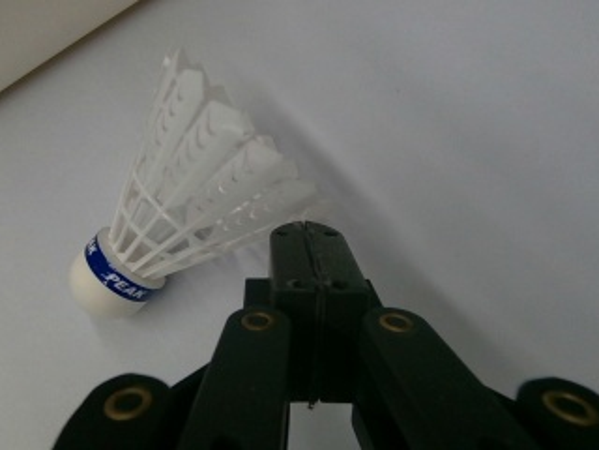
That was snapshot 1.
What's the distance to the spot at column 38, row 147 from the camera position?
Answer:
16.6 centimetres
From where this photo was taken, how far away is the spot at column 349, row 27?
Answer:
16.9 centimetres
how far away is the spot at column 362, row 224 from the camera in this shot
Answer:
13.6 centimetres
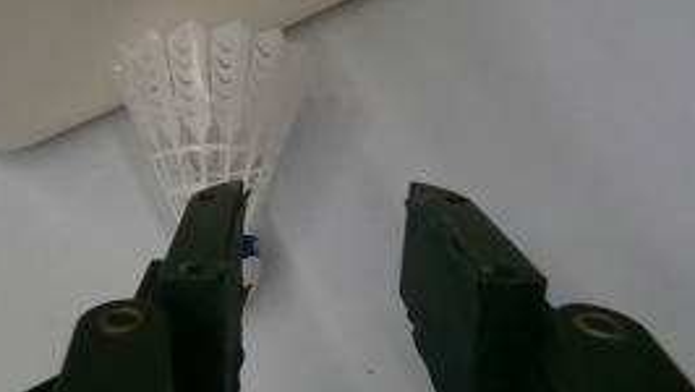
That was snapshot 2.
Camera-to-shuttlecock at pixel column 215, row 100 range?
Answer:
16.2 centimetres
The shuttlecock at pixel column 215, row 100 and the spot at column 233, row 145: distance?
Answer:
1.4 centimetres
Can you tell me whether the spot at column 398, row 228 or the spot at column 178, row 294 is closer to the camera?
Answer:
the spot at column 178, row 294
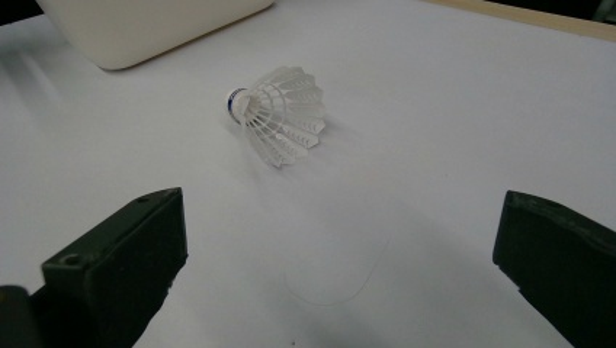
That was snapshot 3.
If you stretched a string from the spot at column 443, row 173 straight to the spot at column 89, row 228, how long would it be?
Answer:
22.3 centimetres
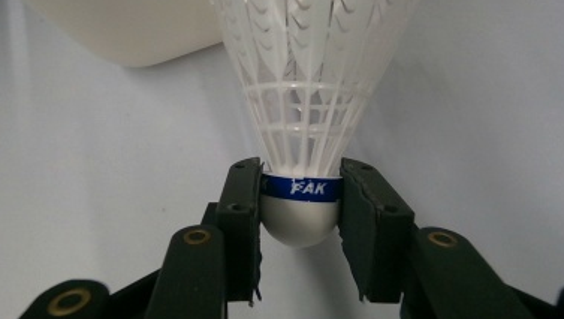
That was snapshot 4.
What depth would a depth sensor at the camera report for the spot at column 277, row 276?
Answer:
12.7 centimetres
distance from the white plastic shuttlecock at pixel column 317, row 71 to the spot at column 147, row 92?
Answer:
11.0 centimetres
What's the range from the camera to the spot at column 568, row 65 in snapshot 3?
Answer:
25.8 centimetres
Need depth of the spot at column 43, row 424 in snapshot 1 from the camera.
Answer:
12.2 centimetres
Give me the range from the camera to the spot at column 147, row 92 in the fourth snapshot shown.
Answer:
15.7 centimetres
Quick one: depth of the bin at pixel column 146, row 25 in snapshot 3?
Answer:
31.6 centimetres
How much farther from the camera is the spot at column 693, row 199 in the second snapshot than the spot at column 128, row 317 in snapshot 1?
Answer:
5.2 centimetres
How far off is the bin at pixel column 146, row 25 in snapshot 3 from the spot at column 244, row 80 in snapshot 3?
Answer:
12.2 centimetres
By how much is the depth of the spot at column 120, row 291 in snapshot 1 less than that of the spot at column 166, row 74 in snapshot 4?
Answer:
3.5 centimetres
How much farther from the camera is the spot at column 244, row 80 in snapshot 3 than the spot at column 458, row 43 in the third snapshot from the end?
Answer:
8.3 centimetres
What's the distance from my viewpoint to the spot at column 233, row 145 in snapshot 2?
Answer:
16.1 centimetres
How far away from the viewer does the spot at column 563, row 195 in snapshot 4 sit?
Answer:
12.4 centimetres
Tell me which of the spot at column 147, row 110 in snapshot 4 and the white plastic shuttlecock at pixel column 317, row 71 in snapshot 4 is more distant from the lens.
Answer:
the spot at column 147, row 110 in snapshot 4
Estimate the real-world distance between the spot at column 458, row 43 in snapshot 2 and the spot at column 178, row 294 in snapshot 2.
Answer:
17.0 centimetres
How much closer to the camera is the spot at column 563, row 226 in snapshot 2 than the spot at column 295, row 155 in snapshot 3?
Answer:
3.6 centimetres
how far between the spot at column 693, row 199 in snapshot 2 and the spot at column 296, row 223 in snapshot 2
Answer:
12.0 centimetres
